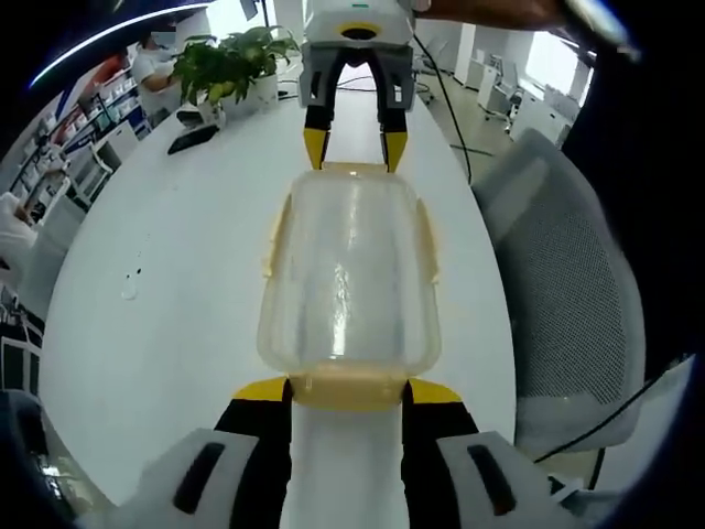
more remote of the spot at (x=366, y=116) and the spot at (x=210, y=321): The spot at (x=366, y=116).
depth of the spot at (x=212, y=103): 15.9 in.
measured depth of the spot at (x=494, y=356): 9.1 in.
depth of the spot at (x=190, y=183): 15.3 in.
